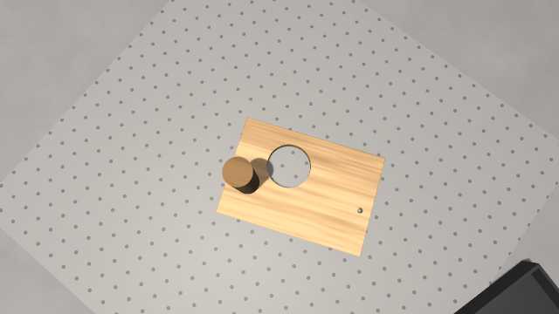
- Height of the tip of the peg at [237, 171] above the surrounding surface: 2.7 in
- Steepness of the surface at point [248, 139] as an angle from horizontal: 0°
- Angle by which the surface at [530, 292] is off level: 0°
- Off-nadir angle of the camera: 10°
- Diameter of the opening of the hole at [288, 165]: 1.4 in
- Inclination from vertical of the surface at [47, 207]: 90°
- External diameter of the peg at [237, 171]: 0.8 in
